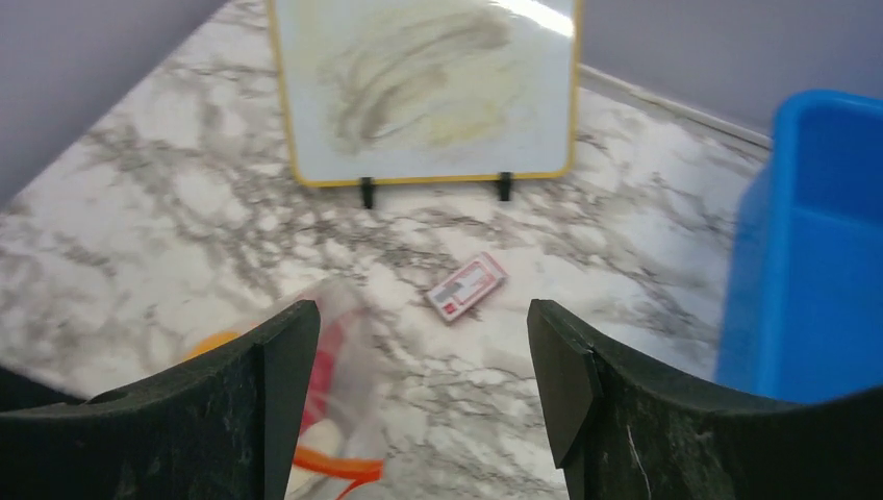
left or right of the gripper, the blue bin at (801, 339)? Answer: right
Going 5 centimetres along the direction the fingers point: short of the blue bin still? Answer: yes
